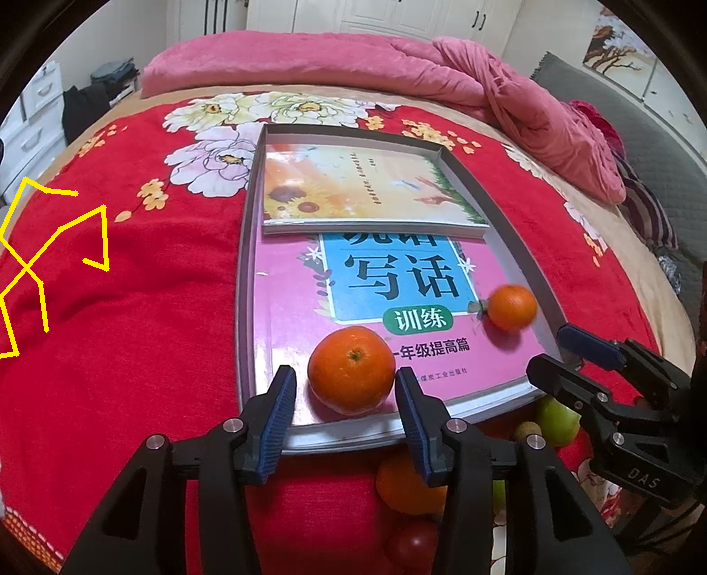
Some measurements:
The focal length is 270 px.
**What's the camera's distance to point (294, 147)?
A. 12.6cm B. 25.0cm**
B

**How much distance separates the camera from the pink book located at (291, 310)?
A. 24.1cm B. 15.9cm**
B

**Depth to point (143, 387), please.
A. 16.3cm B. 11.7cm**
B

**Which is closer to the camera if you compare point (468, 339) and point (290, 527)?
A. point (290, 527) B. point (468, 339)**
A

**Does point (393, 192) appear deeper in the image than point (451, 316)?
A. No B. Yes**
B

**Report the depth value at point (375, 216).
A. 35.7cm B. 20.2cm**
B

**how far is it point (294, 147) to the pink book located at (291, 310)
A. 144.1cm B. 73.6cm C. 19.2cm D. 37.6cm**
C

